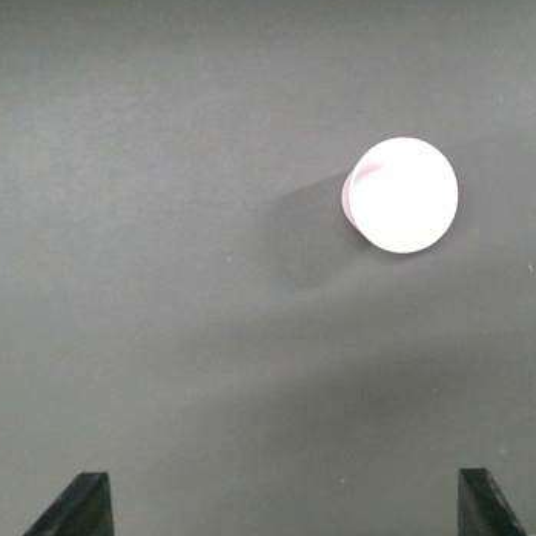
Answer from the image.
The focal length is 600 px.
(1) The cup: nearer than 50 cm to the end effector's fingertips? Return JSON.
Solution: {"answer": true}
